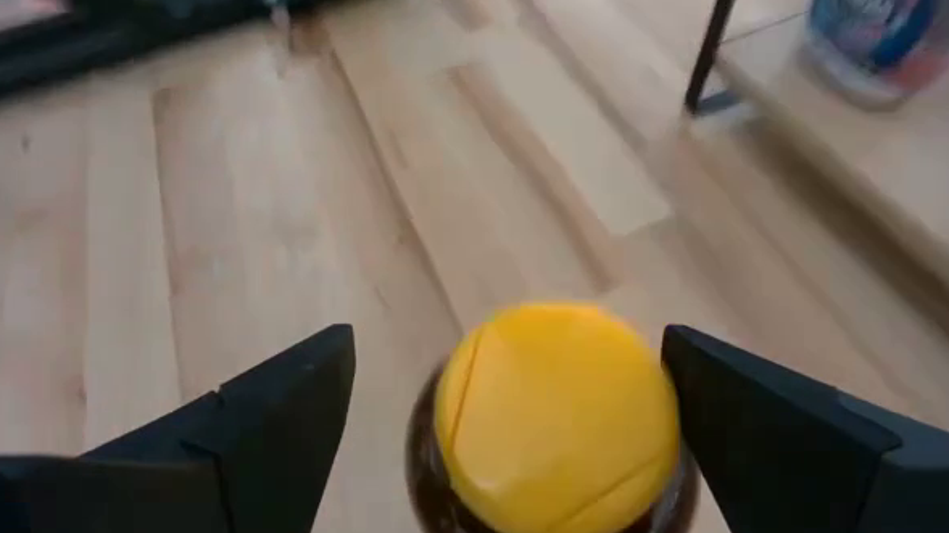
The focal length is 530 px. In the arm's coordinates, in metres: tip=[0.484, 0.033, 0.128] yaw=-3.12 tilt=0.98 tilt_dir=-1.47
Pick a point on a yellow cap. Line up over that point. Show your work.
Yellow cap: pixel (558, 416)
Spot straight below the gripper: (514, 343)
Offset right in the image ≈ 0.008 m
Offset up in the image ≈ -0.016 m
Image right, in the arm's axes = (cos(yaw), sin(yaw)) = (cos(-3.12), sin(-3.12)) = (-1.000, -0.022)
Image up, in the arm's axes = (-sin(yaw), cos(yaw)) = (0.022, -1.000)
Move = offset right * image right + offset up * image up = 0.008 * (-1.000, -0.022) + (-0.016) * (0.022, -1.000) = (-0.008, 0.016) m
Goal = tip + move = (0.484, 0.033) + (-0.008, 0.016) = (0.476, 0.049) m
Distance to move = sqrt((-0.008)^2 + 0.016^2) = 0.018 m
Lined up already (within 0.02 m)? 0.018 < 0.02, so yes
